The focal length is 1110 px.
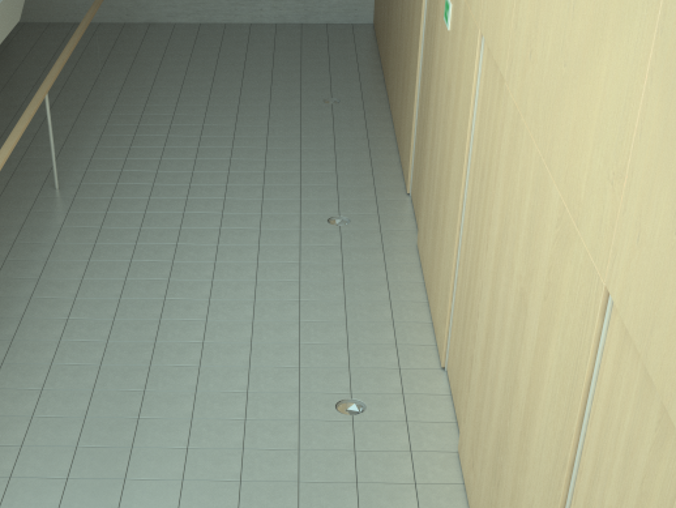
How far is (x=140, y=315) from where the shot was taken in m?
7.84

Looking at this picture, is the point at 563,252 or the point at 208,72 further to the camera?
the point at 208,72

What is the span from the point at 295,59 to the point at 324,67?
457 millimetres

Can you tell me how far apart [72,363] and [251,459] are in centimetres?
162

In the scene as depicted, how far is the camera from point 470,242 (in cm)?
654

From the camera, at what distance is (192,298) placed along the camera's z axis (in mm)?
8107

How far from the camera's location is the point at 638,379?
326cm

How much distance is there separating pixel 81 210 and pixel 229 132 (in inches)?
91.1

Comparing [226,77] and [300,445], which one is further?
[226,77]

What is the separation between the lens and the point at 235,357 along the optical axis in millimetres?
7327

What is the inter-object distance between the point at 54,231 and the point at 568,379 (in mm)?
6072

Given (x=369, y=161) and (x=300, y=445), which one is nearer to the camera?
(x=300, y=445)

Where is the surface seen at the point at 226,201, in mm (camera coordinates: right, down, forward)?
(-952, -420, 9804)

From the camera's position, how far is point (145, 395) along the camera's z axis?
685cm

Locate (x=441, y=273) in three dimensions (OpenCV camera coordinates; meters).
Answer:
(0.67, 0.14, 7.48)

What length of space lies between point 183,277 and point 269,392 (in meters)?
1.79

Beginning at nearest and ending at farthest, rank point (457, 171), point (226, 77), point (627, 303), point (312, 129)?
1. point (627, 303)
2. point (457, 171)
3. point (312, 129)
4. point (226, 77)

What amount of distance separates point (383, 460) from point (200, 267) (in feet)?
9.39

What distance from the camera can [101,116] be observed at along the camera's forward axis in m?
11.8

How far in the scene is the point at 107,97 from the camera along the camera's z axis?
12425 millimetres

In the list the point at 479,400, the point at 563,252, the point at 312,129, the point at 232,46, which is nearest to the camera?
the point at 563,252

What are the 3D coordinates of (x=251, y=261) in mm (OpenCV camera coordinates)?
(-662, 67, 8702)

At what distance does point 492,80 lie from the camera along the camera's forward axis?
6.11 metres
